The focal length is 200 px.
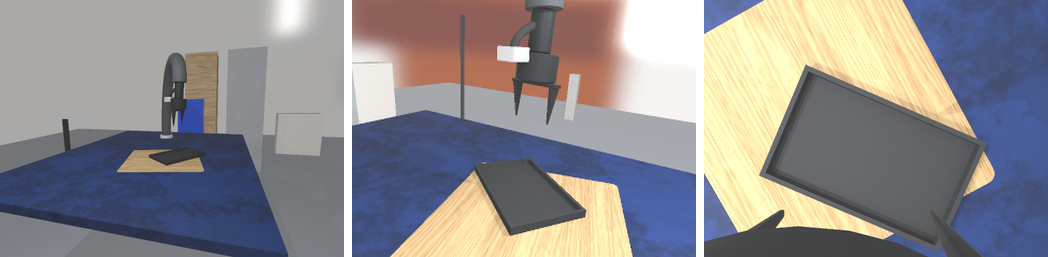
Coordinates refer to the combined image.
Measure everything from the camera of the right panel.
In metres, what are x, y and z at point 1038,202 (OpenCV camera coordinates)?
(0.206, 0.094, 0.257)

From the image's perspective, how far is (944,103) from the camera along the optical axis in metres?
0.253

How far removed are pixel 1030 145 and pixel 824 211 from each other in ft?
0.901

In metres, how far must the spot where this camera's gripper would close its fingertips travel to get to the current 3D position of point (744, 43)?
0.262

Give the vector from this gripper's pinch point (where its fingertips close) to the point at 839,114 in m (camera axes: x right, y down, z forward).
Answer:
(-0.035, -0.061, 0.148)

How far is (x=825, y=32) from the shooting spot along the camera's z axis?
25.2cm

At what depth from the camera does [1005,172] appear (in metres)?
0.256

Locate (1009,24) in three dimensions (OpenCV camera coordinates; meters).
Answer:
(0.166, -0.130, 0.251)

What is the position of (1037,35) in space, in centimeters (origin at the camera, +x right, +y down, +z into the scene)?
(20.1, -11.6, 25.1)

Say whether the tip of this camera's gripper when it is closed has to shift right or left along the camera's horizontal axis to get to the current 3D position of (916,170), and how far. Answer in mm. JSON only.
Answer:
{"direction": "right", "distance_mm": 60}

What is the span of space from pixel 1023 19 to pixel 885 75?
184 millimetres

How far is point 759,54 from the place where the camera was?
0.253 meters

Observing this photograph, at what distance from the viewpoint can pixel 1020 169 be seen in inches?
10.06

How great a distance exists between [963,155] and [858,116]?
0.140 meters

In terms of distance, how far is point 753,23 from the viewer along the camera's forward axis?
0.826ft

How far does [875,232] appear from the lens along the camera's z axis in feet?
0.847

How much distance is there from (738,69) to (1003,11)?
0.337m

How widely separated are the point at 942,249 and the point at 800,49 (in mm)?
312

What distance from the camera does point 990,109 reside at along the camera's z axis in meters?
0.254

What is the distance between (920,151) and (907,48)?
0.129 m

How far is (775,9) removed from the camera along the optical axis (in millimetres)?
251
